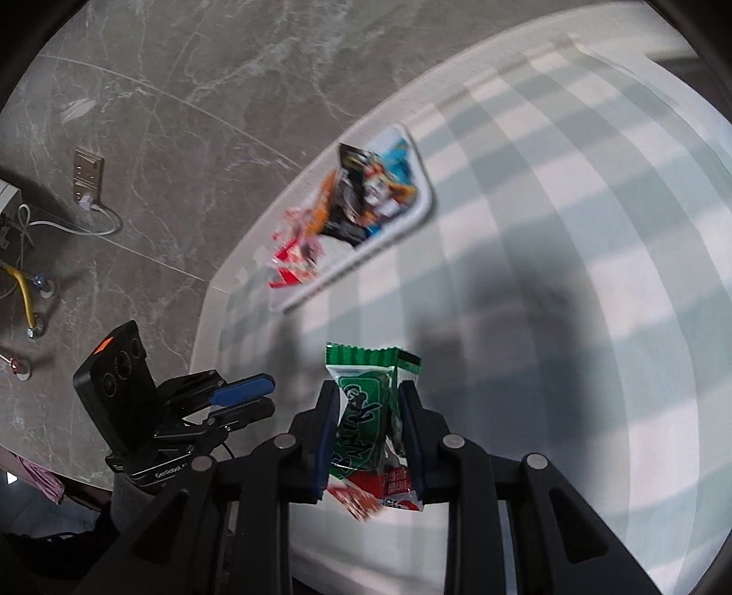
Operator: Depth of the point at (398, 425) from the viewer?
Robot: 107 mm
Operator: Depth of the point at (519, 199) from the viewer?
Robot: 196 mm
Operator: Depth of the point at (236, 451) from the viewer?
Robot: 413 mm
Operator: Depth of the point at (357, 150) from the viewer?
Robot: 314 mm
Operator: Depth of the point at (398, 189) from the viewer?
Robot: 256 mm
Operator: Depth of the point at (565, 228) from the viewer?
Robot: 162 mm
